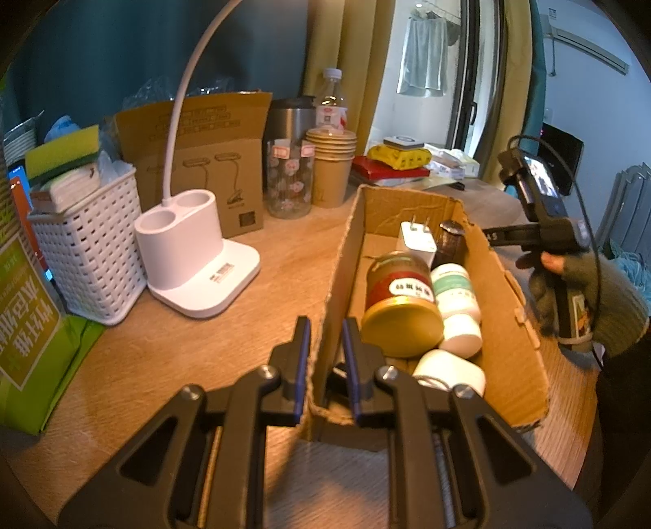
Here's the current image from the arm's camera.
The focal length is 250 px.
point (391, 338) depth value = 15.6 cm
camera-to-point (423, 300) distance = 14.4 cm
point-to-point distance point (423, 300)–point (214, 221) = 19.7 cm
